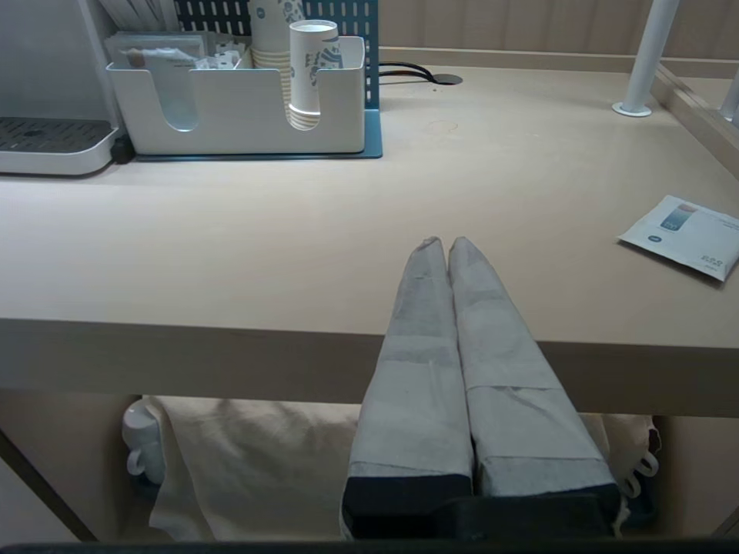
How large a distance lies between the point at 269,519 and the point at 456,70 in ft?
2.640

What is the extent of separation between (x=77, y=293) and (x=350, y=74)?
35.2 centimetres

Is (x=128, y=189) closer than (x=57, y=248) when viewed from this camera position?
No

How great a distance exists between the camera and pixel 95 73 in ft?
2.005

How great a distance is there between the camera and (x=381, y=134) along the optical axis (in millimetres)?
672

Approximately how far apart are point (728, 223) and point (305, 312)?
43.5 centimetres

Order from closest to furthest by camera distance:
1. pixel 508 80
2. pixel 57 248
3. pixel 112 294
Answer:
pixel 112 294 < pixel 57 248 < pixel 508 80

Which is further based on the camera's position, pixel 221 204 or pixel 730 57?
pixel 730 57

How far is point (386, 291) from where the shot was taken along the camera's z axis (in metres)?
0.426

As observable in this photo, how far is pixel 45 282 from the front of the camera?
0.447 metres

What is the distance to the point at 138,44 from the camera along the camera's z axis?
1.863 feet

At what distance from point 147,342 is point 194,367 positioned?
43mm

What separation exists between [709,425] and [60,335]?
2.345ft

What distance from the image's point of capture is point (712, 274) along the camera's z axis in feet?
1.391

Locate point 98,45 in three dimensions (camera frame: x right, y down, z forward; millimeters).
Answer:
(-298, -256, 574)

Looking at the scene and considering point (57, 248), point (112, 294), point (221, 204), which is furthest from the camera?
point (221, 204)

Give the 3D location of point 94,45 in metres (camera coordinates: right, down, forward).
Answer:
(-0.301, -0.255, 0.572)

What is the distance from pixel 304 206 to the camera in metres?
0.535

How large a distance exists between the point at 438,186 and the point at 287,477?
47.4 centimetres

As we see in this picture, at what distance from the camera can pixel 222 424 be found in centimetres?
72.1

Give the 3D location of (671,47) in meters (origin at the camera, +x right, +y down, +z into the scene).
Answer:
(0.544, -0.414, 0.870)

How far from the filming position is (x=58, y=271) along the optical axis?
0.458m

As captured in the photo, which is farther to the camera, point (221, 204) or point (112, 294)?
point (221, 204)
